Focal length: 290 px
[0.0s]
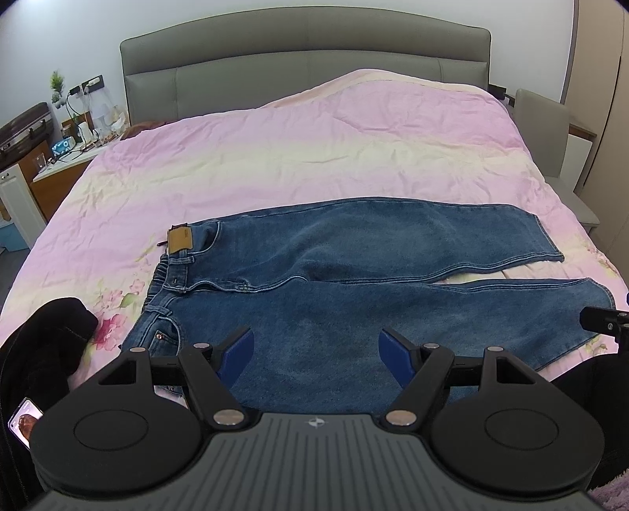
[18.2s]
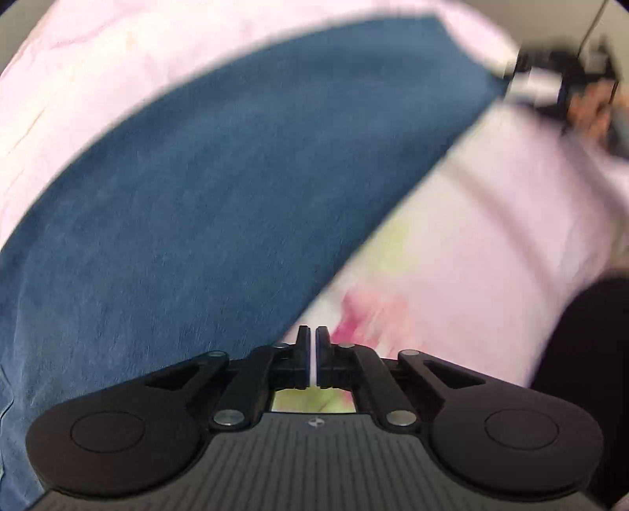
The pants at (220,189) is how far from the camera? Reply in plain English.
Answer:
Its depth is about 19.3 cm.
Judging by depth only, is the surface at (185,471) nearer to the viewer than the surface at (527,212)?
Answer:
yes
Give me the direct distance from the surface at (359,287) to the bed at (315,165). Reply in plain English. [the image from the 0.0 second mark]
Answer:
About 40.6 cm apart.
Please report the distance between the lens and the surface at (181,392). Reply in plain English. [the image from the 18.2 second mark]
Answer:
6.5 cm.
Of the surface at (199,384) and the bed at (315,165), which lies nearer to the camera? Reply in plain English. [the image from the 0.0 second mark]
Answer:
the surface at (199,384)
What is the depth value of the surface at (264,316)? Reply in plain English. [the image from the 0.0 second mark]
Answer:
40.2 cm from the camera.
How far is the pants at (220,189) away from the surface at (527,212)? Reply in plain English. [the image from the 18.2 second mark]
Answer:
I get 24.2 cm.
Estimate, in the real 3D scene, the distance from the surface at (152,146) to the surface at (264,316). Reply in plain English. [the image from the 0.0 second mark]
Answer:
It comes to 74.6 cm.
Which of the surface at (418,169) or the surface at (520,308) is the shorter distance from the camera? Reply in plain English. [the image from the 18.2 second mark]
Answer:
The surface at (520,308) is closer.
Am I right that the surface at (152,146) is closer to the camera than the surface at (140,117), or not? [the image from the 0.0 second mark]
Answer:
yes
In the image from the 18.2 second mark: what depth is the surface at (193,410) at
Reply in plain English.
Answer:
6.4 cm or so.
